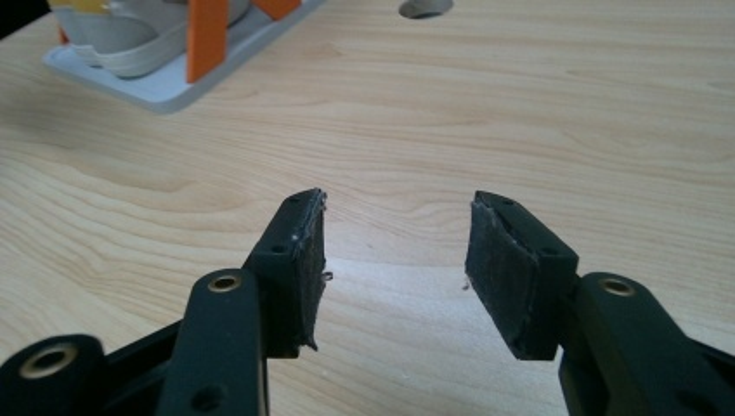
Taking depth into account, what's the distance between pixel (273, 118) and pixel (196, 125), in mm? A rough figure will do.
62
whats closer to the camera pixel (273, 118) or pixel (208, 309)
pixel (208, 309)
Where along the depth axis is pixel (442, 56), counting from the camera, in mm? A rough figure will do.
288
